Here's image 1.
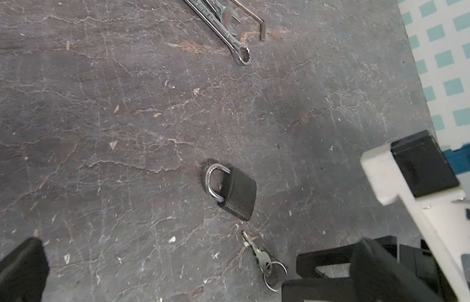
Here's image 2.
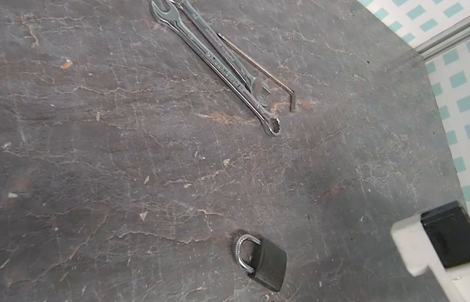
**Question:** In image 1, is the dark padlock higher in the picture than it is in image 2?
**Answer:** yes

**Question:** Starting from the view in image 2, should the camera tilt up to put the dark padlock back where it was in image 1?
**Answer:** no

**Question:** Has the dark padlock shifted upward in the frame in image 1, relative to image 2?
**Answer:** yes

